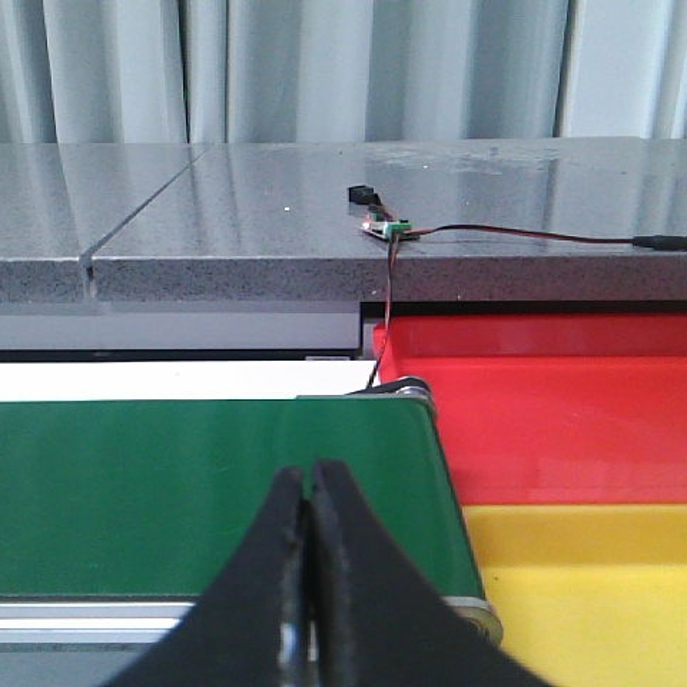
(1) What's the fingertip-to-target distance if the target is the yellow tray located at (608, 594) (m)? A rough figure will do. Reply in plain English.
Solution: The yellow tray located at (608, 594) lies roughly 0.29 m from the fingertips.
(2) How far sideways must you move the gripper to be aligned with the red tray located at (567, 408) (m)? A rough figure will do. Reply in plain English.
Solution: Seen from the wrist camera, the red tray located at (567, 408) is offset from the fingertips by 0.19 m to the right.
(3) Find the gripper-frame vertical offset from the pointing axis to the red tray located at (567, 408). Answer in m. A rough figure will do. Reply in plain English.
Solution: The up/down move of the end effector in its own frame that lines it up with the red tray located at (567, 408) is 0.17 m down.
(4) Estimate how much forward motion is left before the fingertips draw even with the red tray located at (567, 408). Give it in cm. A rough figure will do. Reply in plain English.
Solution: To be level with the red tray located at (567, 408), the gripper must still advance 37 cm.
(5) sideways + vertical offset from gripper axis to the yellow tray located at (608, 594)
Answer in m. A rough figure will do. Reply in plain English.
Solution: The sideways and vertical offset from the gripper's axis to the yellow tray located at (608, 594) is 0.15 m to the right and 0.18 m down.
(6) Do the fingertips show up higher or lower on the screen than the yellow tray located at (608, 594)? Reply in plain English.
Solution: In the 2D image, the fingertips appear higher than the yellow tray located at (608, 594).
